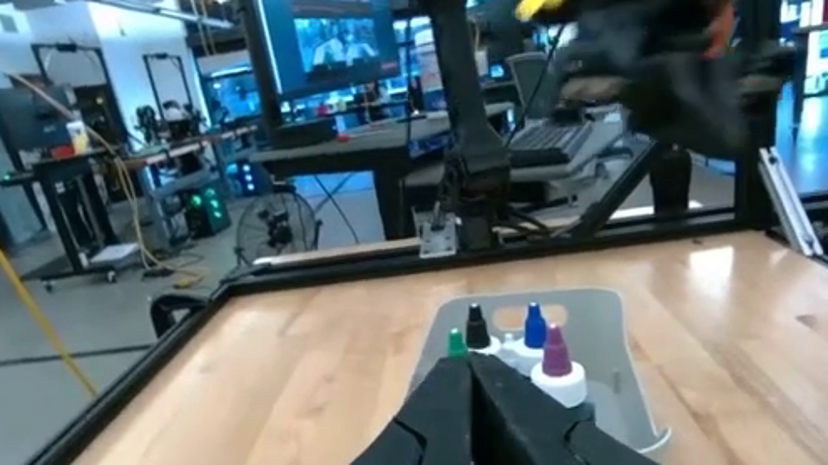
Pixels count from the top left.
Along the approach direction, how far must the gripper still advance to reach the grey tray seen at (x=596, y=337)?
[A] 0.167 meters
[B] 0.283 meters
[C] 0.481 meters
[B] 0.283 meters

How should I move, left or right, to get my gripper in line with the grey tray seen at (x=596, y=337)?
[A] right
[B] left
[A] right

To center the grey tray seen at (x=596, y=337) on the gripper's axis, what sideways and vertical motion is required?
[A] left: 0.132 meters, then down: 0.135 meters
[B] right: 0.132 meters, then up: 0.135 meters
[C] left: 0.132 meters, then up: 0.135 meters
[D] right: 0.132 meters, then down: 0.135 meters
[D] right: 0.132 meters, then down: 0.135 meters

